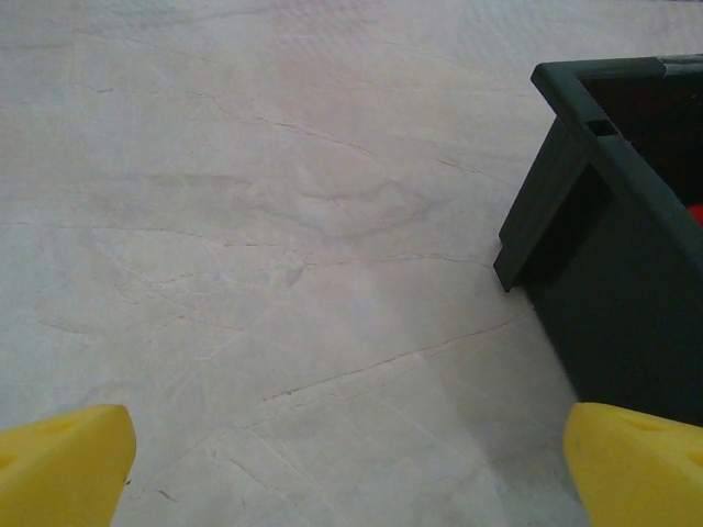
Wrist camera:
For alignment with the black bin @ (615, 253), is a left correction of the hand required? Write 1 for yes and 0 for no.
0

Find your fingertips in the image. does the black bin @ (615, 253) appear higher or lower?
higher

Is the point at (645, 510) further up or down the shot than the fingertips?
down

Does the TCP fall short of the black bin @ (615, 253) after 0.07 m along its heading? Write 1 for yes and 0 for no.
0

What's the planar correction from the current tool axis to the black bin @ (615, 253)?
right 0.076 m, up 0.022 m

